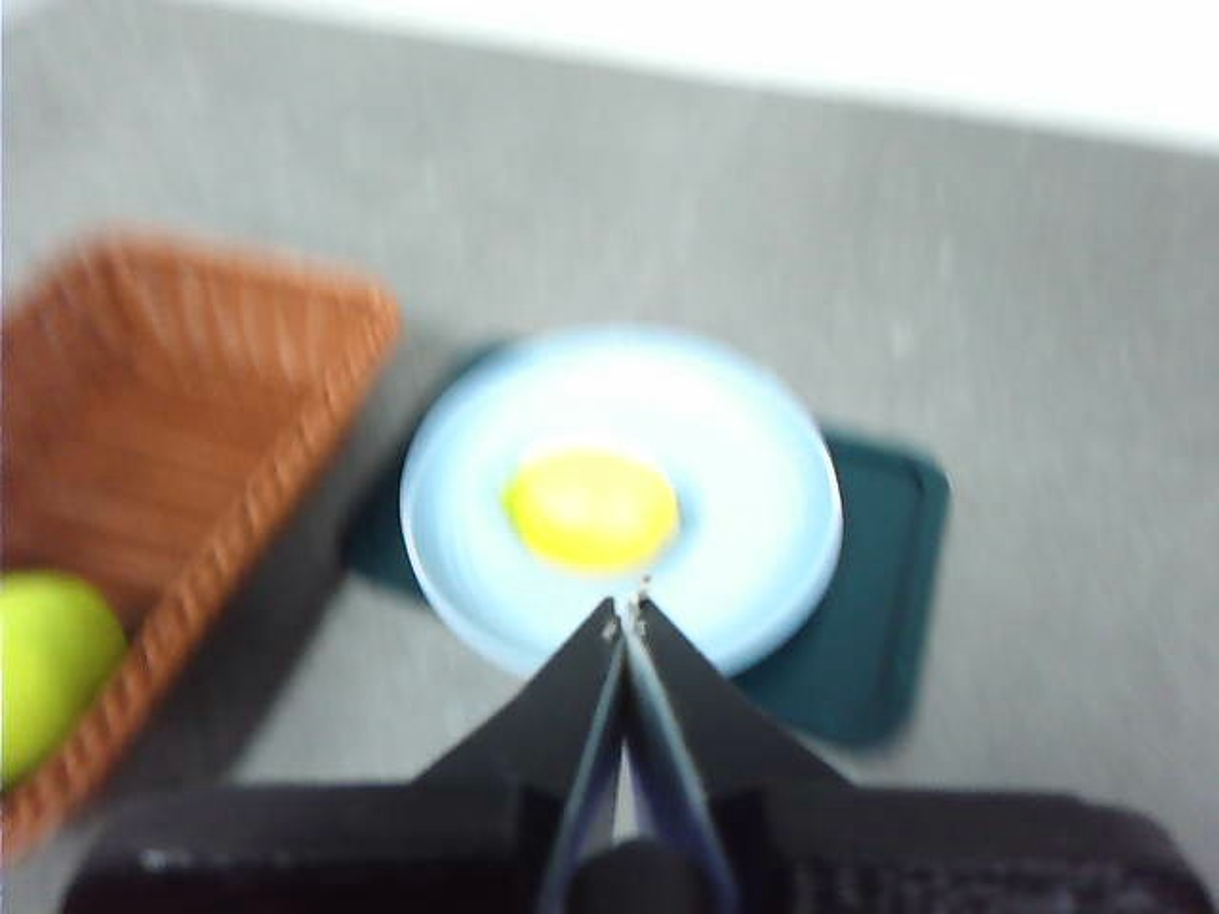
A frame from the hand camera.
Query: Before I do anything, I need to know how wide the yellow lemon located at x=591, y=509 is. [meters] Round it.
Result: 0.05
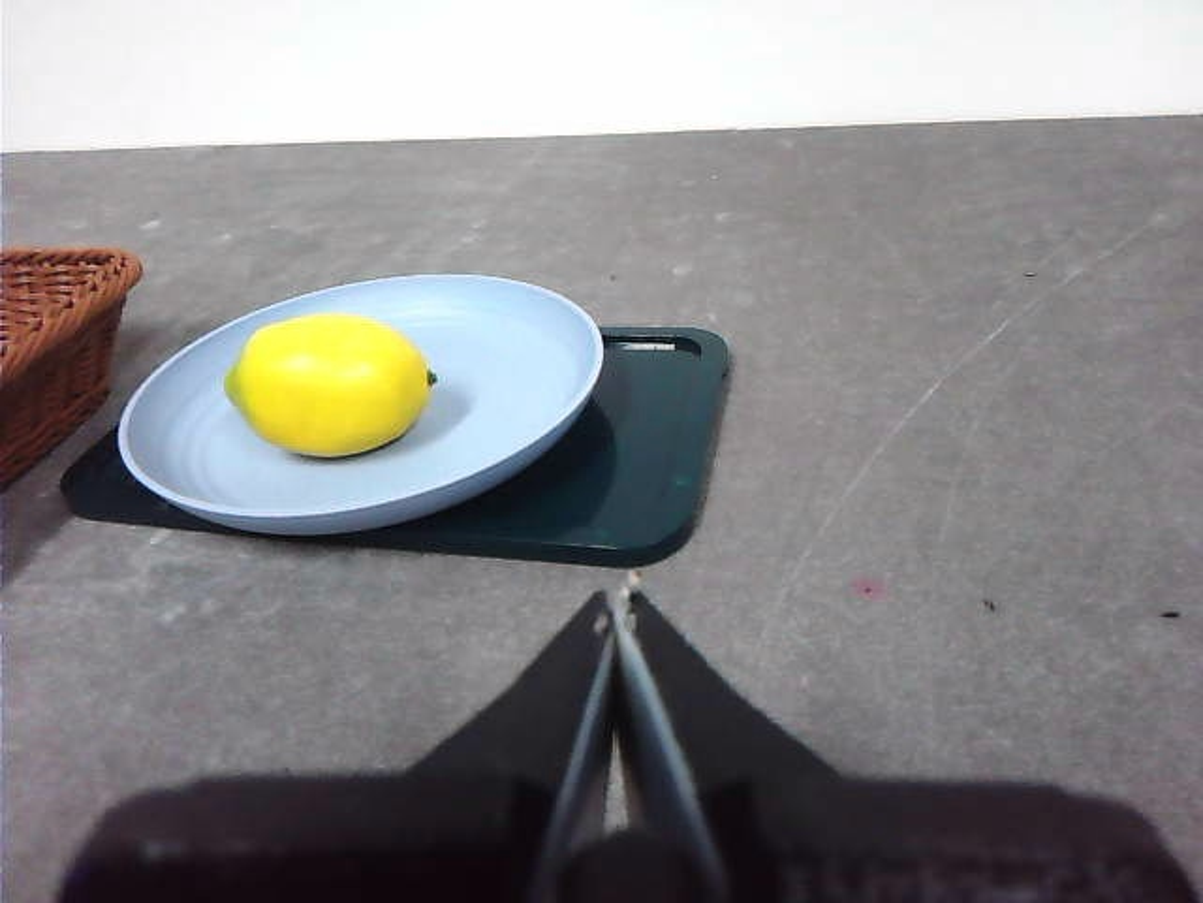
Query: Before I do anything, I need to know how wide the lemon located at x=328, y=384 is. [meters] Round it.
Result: 0.08
